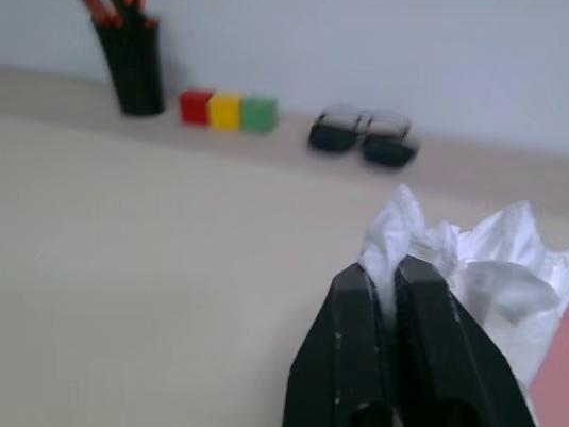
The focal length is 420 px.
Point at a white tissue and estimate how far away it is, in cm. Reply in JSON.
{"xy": [514, 283], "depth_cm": 10.0}
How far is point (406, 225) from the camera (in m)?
0.099
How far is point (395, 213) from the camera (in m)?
0.101
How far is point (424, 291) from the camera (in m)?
0.073
